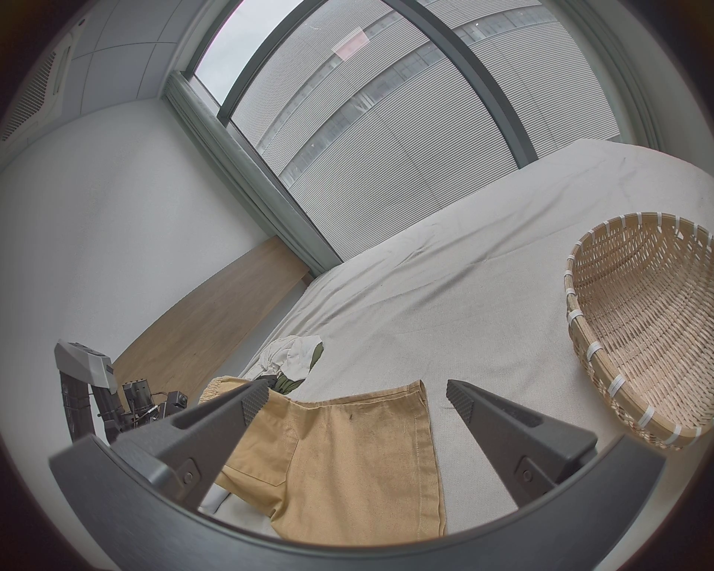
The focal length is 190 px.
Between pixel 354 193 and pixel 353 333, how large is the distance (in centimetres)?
98.0

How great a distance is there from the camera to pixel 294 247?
1.39m

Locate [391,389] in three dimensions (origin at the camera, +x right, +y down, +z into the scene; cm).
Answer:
(5.5, 16.3, 27.9)

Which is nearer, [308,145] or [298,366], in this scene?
[298,366]

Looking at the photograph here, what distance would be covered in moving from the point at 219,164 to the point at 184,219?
0.52m

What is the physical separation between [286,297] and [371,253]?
0.68m

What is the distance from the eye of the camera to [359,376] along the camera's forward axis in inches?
14.20

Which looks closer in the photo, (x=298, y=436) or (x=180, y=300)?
(x=298, y=436)

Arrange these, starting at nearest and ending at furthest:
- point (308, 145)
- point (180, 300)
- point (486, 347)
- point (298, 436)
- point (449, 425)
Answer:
1. point (449, 425)
2. point (486, 347)
3. point (298, 436)
4. point (180, 300)
5. point (308, 145)

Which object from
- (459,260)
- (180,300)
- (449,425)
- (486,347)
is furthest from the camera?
(180,300)

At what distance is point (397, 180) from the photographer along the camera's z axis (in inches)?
41.01

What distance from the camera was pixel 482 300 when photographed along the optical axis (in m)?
0.30

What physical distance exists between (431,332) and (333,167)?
1187 mm

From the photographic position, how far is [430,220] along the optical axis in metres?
0.88

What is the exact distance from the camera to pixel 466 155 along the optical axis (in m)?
0.84

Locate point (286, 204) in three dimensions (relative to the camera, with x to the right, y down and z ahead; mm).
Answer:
(-484, -568, 1234)

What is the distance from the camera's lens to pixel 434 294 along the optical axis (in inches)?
16.15

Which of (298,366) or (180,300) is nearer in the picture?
(298,366)

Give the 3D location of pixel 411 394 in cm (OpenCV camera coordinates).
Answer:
(7.8, 15.5, 24.7)

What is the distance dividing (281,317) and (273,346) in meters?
0.61

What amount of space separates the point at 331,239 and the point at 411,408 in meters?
1.32

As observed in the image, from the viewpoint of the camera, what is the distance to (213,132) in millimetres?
965

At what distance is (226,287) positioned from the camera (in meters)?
0.99
